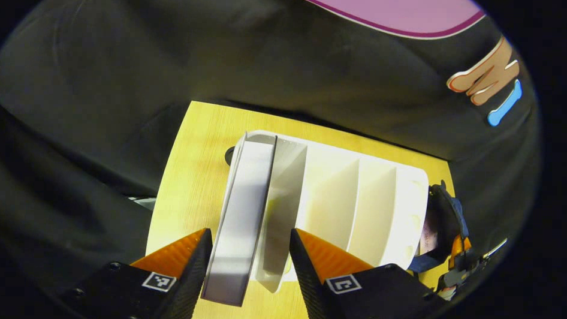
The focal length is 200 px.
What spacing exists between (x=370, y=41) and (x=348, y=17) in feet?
0.200

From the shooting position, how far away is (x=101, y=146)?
281 mm

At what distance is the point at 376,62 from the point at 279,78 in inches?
7.17

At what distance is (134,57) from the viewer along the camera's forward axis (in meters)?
0.196

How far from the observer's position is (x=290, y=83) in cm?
34.1

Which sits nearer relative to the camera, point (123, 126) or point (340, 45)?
point (340, 45)

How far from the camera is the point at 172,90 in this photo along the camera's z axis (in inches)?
12.34

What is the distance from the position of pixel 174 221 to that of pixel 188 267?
0.291 meters

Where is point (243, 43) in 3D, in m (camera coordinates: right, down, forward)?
(-0.054, -0.202, 0.240)

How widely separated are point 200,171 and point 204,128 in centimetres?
10.8

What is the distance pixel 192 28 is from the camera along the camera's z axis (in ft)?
0.639

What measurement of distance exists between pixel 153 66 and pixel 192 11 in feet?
0.463

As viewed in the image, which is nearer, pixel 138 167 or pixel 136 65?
pixel 136 65

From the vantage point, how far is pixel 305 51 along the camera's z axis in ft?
0.843

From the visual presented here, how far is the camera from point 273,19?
195mm

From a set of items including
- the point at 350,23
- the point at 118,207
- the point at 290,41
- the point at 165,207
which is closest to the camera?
the point at 350,23

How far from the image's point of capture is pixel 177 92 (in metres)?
0.324

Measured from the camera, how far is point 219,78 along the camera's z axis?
1.047ft

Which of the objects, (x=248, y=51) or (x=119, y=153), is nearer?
(x=248, y=51)

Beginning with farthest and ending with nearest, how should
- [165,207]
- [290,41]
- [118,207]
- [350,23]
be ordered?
[118,207] > [165,207] > [290,41] > [350,23]

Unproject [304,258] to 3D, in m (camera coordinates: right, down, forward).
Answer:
(0.015, 0.071, 0.108)

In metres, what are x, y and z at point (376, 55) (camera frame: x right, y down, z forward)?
(0.157, -0.182, 0.239)

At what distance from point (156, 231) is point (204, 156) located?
0.671 ft
